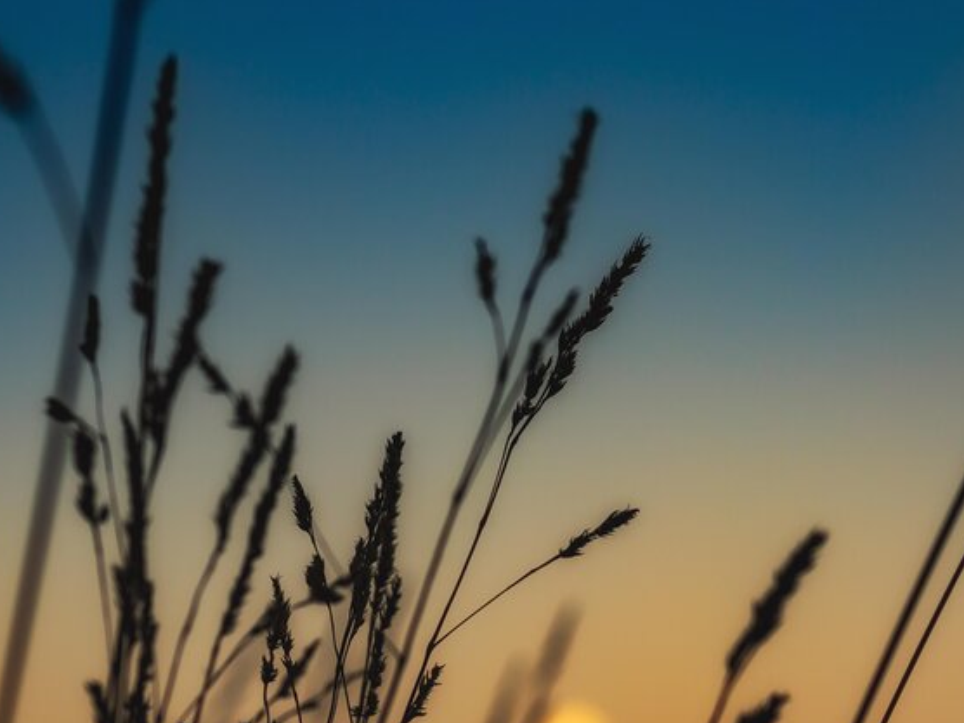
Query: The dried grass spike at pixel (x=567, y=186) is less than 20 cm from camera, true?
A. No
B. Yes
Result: A
